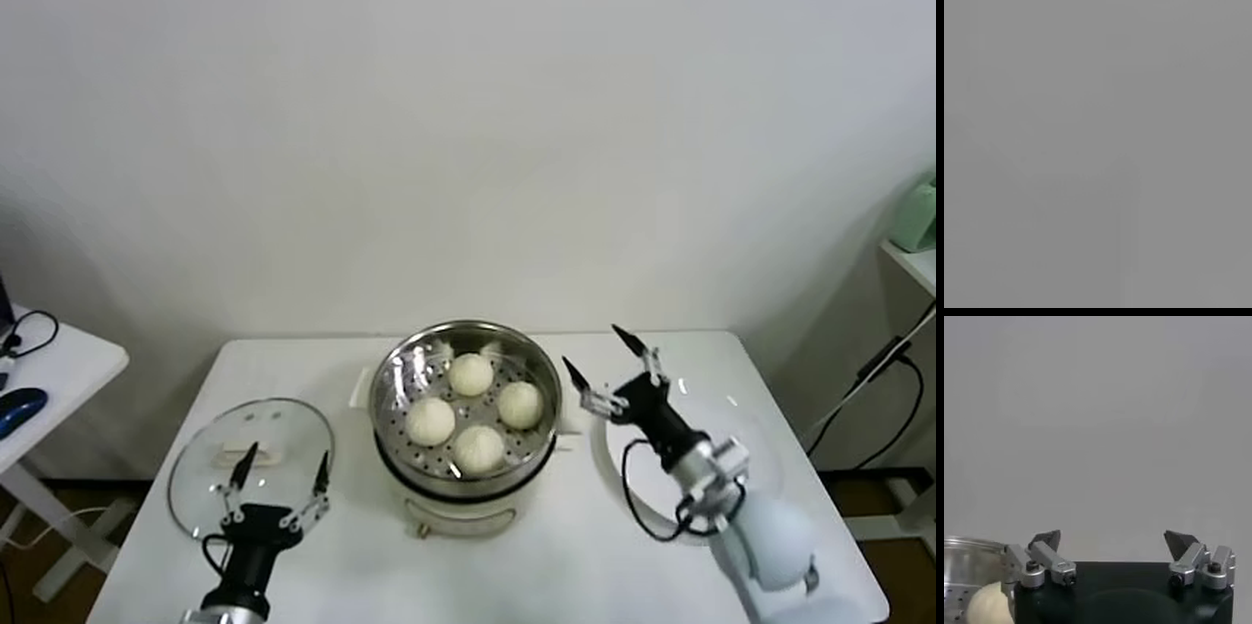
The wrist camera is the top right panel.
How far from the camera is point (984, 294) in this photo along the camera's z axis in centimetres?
66.1

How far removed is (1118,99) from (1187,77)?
76 mm

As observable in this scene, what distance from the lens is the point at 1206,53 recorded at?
2.096ft

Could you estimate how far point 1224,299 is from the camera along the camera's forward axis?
64.3cm

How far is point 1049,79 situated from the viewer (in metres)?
0.652

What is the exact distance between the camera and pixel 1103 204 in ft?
2.134

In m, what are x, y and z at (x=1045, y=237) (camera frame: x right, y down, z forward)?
(-0.053, 0.090, 0.655)

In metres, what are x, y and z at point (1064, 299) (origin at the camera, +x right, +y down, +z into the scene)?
(-0.034, 0.156, 0.655)

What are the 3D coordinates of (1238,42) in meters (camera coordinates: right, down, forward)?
(0.147, -0.116, 0.636)

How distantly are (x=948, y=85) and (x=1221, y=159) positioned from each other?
0.959ft

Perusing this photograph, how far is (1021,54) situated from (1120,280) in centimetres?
25.7

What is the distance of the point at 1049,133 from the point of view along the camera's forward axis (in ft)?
2.143

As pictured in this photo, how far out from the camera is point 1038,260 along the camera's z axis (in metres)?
0.657

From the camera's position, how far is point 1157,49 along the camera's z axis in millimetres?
643

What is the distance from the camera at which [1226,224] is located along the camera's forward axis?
0.641 metres
